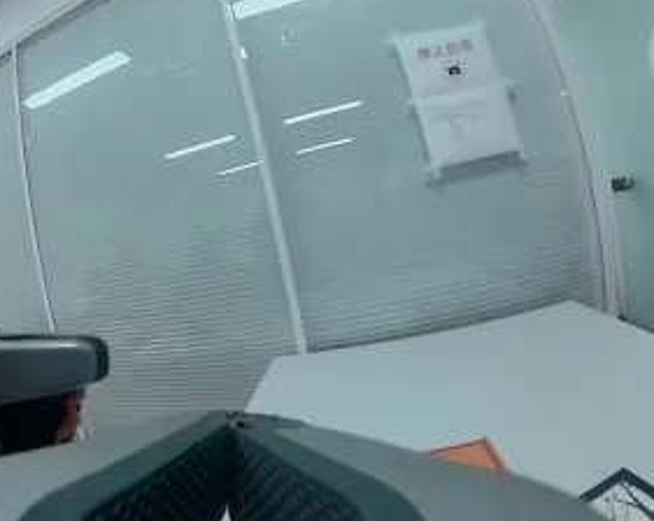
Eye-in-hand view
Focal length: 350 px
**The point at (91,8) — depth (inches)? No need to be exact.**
42

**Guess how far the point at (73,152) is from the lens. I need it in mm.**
1152

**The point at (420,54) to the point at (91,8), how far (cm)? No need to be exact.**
137

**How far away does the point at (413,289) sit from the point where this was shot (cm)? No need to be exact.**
119

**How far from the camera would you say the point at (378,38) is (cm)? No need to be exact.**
110

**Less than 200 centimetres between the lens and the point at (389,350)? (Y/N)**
Y

